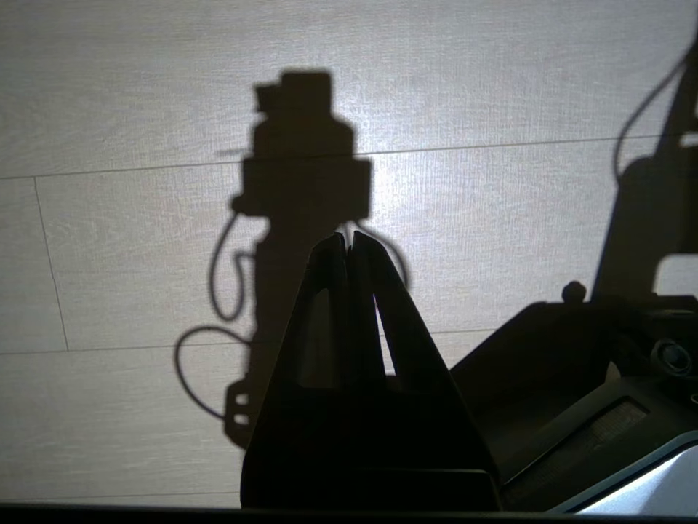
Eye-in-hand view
Is it pixel column 531, row 413 or pixel column 210, row 101 that's closer to the camera?
pixel column 210, row 101
Is it pixel column 628, row 397 or pixel column 113, row 241 that's closer to the camera?
pixel column 628, row 397
Tell me the distance from the viewpoint to pixel column 428, row 212. No need to be exact.
50 centimeters
how far is it pixel column 628, row 397 to pixel column 428, row 212
No need to be exact.
24 centimeters
Checking: how far is pixel column 177, row 209 from my camera right now? No need to be exact.
48 centimeters
What's the range from the camera to pixel column 582, row 279? No need to be exact.
53 centimeters
how far apart pixel column 582, row 279 and pixel column 113, row 241
No need to be exact.
51 centimeters
